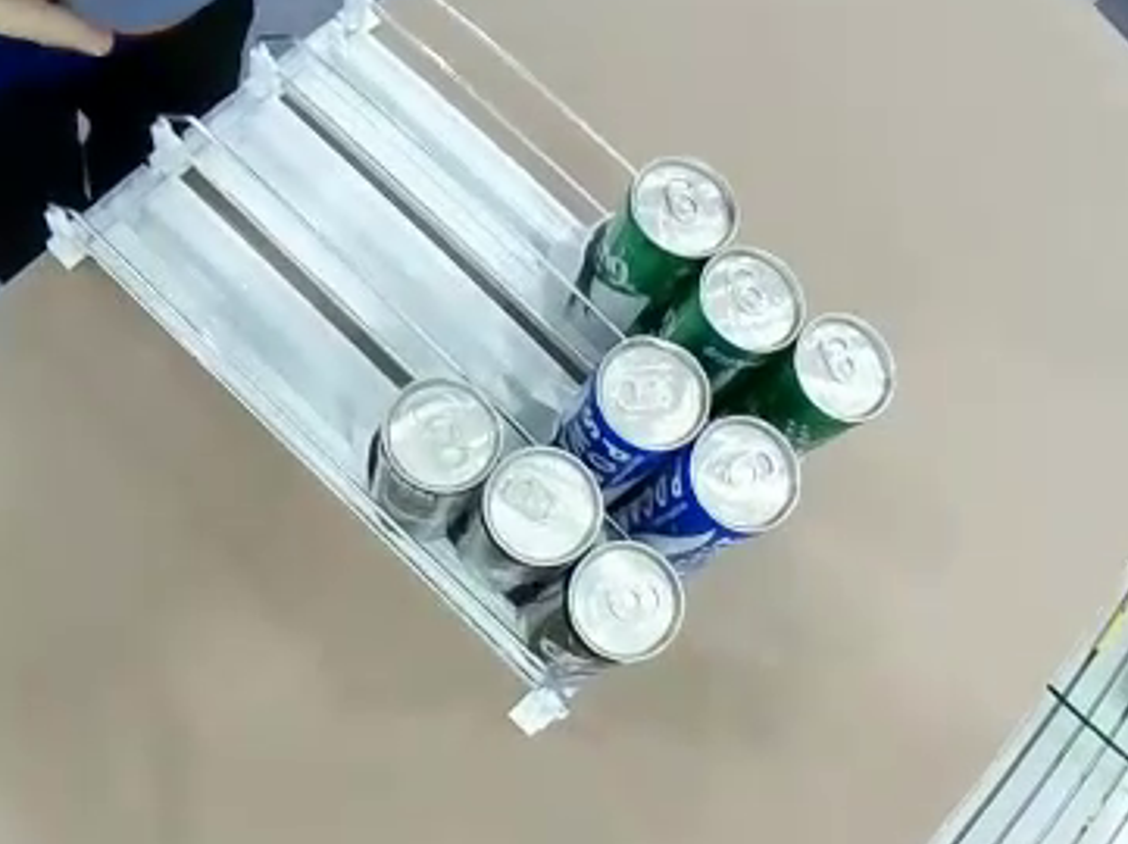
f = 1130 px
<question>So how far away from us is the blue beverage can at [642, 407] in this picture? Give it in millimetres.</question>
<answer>approx. 469 millimetres</answer>
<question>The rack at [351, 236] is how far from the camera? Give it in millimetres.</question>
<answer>approx. 613 millimetres</answer>
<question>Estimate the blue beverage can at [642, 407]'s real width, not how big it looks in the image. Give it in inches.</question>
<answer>approx. 2.6 inches</answer>
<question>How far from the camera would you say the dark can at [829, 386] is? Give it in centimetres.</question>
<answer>approx. 48.0 centimetres</answer>
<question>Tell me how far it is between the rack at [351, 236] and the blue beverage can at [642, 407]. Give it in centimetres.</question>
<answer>approx. 22.6 centimetres</answer>
